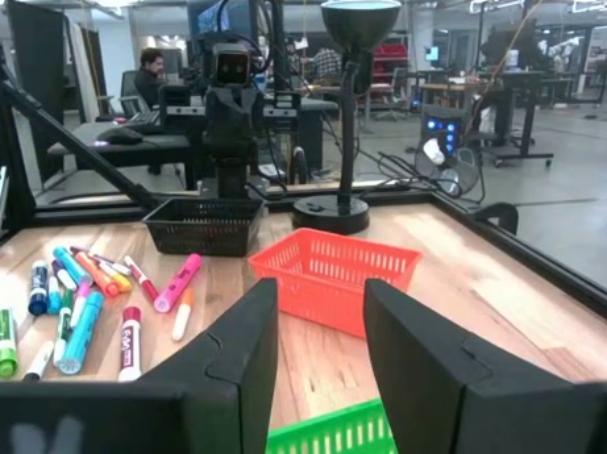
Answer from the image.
With only leftward moves allowed in the camera's view, which of the pink marker @ [163, 303] or the yellow-green marker @ [3, 316] should be moved to close the gap between them? the pink marker
If I draw an arrow from the gripper to the yellow-green marker @ [3, 316], does it point left or right? left
Drag the pink marker @ [163, 303] horizontally toward the nearest side edge of the frame. Which of its sides is at the back, right or left? right
